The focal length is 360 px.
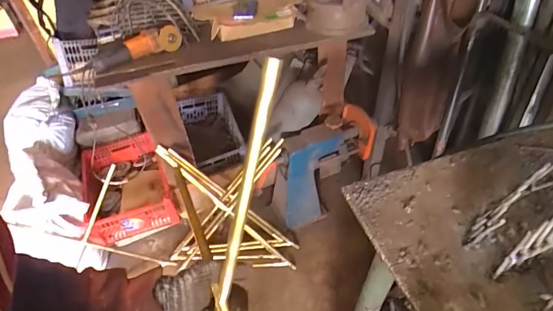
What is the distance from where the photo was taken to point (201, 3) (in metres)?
1.23

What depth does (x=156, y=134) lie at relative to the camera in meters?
1.19

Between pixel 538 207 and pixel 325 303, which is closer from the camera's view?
pixel 538 207

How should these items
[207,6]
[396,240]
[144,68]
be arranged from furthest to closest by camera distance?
[207,6], [144,68], [396,240]

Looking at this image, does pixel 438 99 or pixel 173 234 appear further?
pixel 173 234

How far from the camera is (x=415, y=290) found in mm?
450

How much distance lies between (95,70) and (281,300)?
972 millimetres

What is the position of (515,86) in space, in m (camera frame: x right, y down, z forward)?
(0.725, -0.209, 1.089)

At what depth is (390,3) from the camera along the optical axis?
3.464 feet

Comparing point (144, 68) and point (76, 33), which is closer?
point (144, 68)

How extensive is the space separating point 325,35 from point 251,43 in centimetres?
24.7

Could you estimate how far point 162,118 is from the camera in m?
1.16

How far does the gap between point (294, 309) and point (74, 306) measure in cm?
100.0

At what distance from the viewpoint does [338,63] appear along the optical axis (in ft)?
4.29

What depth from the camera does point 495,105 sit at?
1.19 m

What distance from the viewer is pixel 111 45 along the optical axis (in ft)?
3.91

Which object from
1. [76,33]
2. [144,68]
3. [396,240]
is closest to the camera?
[396,240]

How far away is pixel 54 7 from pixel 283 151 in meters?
1.02

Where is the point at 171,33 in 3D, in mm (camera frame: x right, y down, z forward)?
(-319, -370, 1084)

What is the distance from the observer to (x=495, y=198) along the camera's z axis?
540mm

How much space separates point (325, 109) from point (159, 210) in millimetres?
734

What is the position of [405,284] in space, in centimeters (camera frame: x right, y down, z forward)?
(16.4, 16.4, 45.6)

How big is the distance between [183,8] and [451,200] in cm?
94.6
